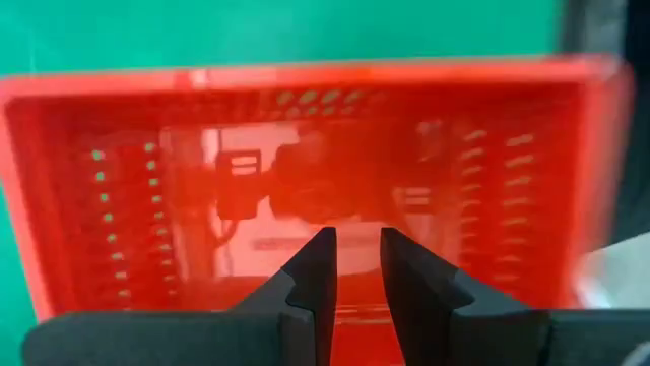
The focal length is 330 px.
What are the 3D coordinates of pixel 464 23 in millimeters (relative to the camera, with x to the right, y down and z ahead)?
(64, -75, 152)

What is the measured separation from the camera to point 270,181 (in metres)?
0.150

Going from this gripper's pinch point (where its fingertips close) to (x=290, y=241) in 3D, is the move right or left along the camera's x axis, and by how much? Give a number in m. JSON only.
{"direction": "left", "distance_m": 0.028}

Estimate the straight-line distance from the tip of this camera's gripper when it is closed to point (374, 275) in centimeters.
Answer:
5.6

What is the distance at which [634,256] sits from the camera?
17.9 centimetres

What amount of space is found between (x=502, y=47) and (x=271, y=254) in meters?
0.148

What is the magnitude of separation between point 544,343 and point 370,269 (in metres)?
0.125

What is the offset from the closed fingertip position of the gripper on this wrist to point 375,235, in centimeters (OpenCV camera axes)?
(1.2, 0.4, 4.7)

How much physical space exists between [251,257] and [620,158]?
194mm

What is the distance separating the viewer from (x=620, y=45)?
157mm

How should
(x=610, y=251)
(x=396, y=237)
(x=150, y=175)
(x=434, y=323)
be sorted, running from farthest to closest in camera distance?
(x=610, y=251), (x=150, y=175), (x=396, y=237), (x=434, y=323)

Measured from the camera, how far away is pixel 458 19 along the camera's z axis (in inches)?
5.96

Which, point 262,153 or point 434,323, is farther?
point 262,153

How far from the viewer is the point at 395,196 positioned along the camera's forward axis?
0.502 feet

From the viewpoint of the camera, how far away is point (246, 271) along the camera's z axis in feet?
0.527

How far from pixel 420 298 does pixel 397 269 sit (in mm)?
15

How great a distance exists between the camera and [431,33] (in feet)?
0.498

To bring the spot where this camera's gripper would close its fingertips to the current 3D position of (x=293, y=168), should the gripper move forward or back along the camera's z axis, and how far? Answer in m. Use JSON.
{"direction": "forward", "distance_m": 0.038}

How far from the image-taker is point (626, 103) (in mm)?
163

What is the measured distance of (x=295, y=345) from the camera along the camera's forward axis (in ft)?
0.141

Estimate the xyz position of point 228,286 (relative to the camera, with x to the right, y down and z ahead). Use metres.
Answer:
(-0.049, 0.049, 0.162)

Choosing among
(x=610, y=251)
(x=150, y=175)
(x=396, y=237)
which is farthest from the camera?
(x=610, y=251)

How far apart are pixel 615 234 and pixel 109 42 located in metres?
0.271

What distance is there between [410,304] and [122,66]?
15.7 cm

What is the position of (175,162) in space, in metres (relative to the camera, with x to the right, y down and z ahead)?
(-0.067, -0.011, 0.144)

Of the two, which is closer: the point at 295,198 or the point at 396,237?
the point at 396,237

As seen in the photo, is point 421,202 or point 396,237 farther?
point 421,202
